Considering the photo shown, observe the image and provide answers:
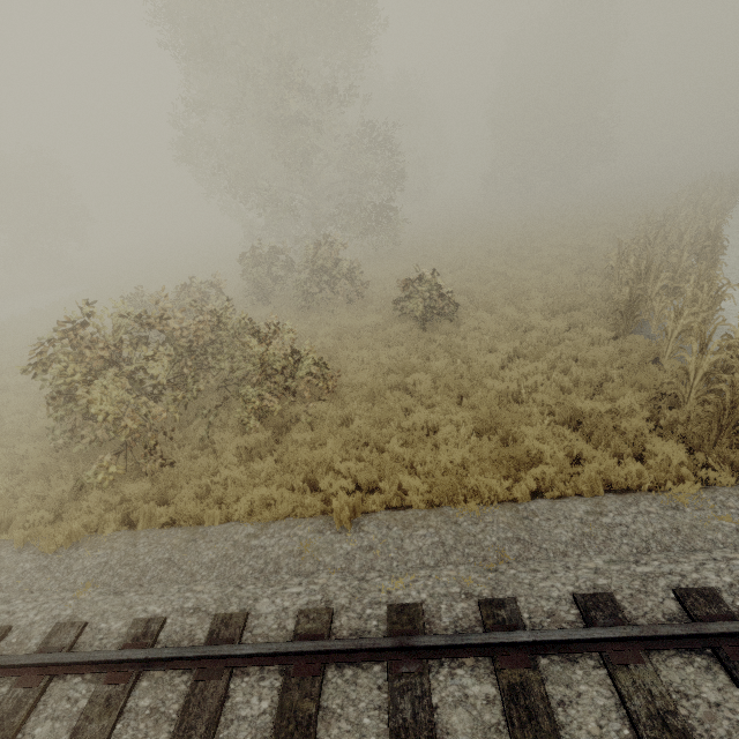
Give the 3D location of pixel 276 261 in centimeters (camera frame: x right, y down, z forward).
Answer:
(-455, -528, 1808)

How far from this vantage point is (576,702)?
332 cm

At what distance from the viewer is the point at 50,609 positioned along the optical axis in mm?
4859

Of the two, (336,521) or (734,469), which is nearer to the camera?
(336,521)

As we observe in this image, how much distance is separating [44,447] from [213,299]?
6.92 m

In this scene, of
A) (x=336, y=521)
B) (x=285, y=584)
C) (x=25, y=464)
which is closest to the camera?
(x=285, y=584)

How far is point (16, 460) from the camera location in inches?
349

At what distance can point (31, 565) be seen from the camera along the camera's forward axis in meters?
5.71

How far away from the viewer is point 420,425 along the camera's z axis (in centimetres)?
775

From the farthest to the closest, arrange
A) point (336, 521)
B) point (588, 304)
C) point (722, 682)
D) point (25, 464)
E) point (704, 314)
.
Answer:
point (588, 304) > point (704, 314) > point (25, 464) > point (336, 521) > point (722, 682)

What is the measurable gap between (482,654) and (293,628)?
2.06 m

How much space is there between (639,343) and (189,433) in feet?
37.0

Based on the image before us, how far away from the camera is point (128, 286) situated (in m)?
27.4

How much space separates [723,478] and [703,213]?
1894cm

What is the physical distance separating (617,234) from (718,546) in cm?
2105

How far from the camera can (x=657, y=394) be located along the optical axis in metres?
7.82

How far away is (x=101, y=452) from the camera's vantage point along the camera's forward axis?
8.16 meters

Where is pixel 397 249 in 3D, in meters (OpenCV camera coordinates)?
(1.94, -8.19, 25.33)

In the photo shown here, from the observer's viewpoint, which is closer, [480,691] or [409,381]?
[480,691]

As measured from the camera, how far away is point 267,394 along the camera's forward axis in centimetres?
834

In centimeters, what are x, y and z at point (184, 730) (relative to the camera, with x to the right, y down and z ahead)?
(-175, 340, 349)

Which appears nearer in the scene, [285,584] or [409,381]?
[285,584]
